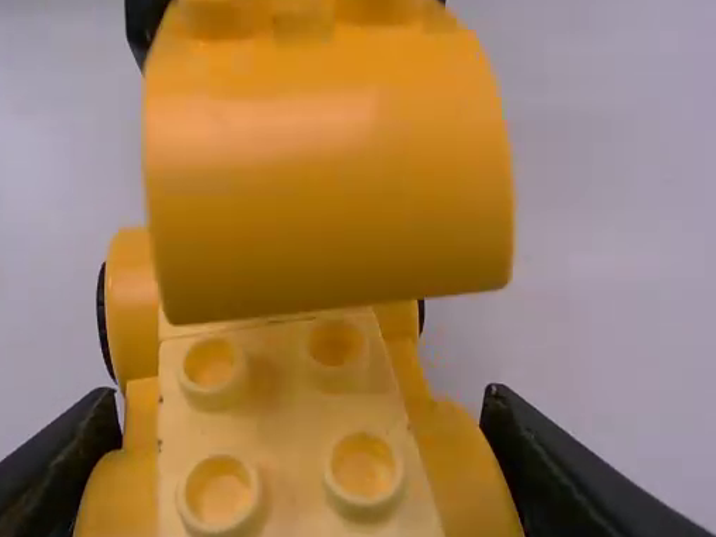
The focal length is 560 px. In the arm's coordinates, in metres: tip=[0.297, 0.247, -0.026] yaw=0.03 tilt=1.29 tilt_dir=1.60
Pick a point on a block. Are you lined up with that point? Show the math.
Block: pixel (288, 448)
Where the gripper would land, going straight down: (304, 419)
Error right in the image ≈ -0.002 m
Error up in the image ≈ -0.017 m
Image right, in the arm's axes = (cos(yaw), sin(yaw)) = (cos(0.03), sin(0.03)) = (1.000, 0.030)
Image up, in the arm's axes = (-sin(yaw), cos(yaw)) = (-0.030, 1.000)
Move = error right × image right + error up × image up = -0.002 × (1.000, 0.030) + (-0.017) × (-0.030, 1.000) = (-0.001, -0.017) m
Goal = tip + move = (0.297, 0.247) + (-0.001, -0.017) = (0.296, 0.230) m
Length of the move = √((-0.001)² + (-0.017)²) = 0.017 m
Lined up (within 0.02 m)? 0.017 < 0.02, so yes
